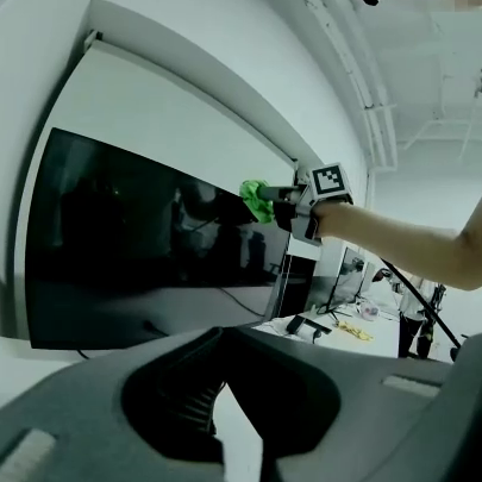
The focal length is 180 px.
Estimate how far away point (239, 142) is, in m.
0.827
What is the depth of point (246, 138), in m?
0.852
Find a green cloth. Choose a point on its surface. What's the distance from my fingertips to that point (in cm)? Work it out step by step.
Where the fingertips would meet: at (235, 325), depth ≈ 11.0 cm
Green cloth: at (262, 208), depth ≈ 41.6 cm
Ahead = object depth - fingertip depth = 41.6 - 11.0 = 30.6 cm
Right of the fingertips ≈ 8.6 cm
Down from the fingertips ≈ -13.4 cm
Total distance = √(ahead² + right² + down²) = √(30.6² + 8.6² + (-13.4)²) = 34.5 cm
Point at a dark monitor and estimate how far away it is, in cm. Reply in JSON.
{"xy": [137, 251], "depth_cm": 29.6}
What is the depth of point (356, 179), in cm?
177.6
